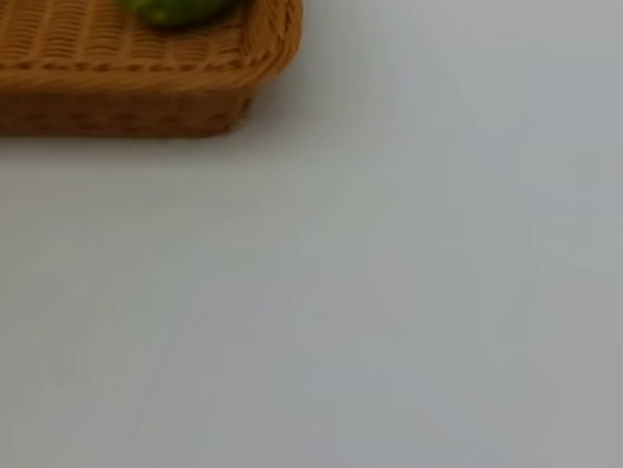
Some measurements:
Prompt: What's the depth of the spot at pixel (92,293) in this frame?
Response: 49.4 centimeters.

Prompt: What's the depth of the spot at pixel (17,405) in this frame?
Response: 44.8 centimeters.

Prompt: What's the depth of the spot at pixel (598,460) in this frame?
Response: 43.4 centimeters.

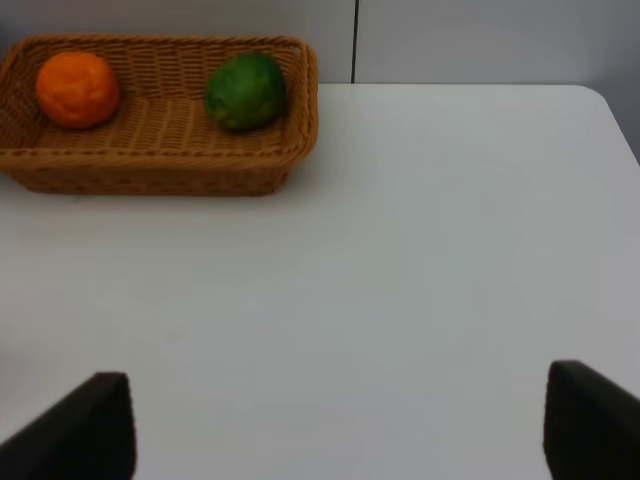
Prompt: What's the depth of the spot at pixel (438,152) in this frame?
Response: 63.1 centimeters.

Prompt: What's the depth of the spot at pixel (577,397) in this frame?
Response: 11.1 centimeters.

Prompt: What's the depth of the spot at pixel (490,448) in this frame?
Response: 39.9 centimeters.

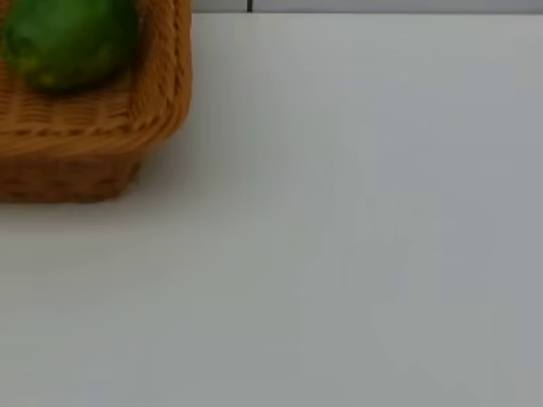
Prompt: What's the depth of the spot at pixel (453,370) in this frame?
Response: 49.6 centimeters.

Prompt: What's the depth of the spot at pixel (236,207) in this frame?
Response: 57.8 centimeters.

Prompt: What's the depth of the spot at pixel (133,261) in this frame?
Response: 54.0 centimeters.

